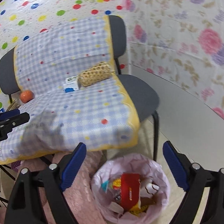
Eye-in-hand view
The point at (x=93, y=158) and the pale pink trash bag near (x=131, y=161): distance? 6.1 in.
I'd like to know which is nearer the camera: the point at (x=40, y=114) or the pale pink trash bag near (x=131, y=161). The point at (x=40, y=114).
Depth to the red box near (x=129, y=189), please. 13.5 in.
Distance of the point at (x=103, y=78) from the lens? 19.6 in.
Straight-line distance, the point at (x=40, y=114) to the red box near (x=129, y=189)? 16.7 in.
